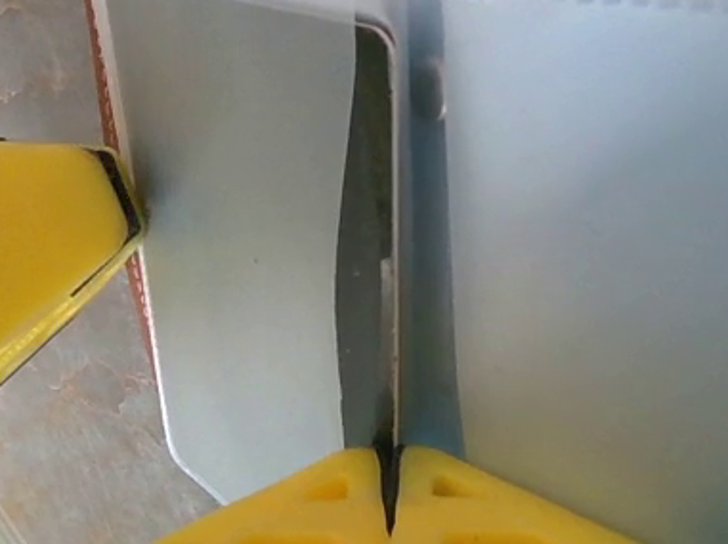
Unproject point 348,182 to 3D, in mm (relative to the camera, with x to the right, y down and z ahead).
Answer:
(-2, -10, 83)

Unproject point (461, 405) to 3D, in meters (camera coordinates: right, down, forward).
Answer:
(0.011, 0.015, 0.086)

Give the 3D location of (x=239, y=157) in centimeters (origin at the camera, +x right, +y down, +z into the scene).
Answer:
(-1.6, -1.5, 9.6)

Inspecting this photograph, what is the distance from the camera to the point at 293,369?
0.105m

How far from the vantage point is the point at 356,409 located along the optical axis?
9.7 centimetres

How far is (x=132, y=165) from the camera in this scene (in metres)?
0.115

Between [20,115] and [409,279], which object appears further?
[20,115]

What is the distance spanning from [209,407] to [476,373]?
6.2 cm

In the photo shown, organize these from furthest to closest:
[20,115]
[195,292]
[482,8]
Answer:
[20,115] → [195,292] → [482,8]

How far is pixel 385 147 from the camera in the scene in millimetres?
78

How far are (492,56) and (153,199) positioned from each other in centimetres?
6.6

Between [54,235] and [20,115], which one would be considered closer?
[54,235]

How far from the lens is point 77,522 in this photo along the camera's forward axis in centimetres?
32.9

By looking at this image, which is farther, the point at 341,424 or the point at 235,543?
the point at 341,424

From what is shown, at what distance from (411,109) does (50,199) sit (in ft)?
0.171

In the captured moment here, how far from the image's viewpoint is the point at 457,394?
0.280ft

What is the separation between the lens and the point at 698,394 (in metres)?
0.064

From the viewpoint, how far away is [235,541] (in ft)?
0.236

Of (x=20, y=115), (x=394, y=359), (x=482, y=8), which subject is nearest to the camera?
(x=482, y=8)

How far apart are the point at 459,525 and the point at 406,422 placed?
0.071 feet

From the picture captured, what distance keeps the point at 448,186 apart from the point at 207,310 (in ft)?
0.179

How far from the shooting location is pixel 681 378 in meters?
0.064

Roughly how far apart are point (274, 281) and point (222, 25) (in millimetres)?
34
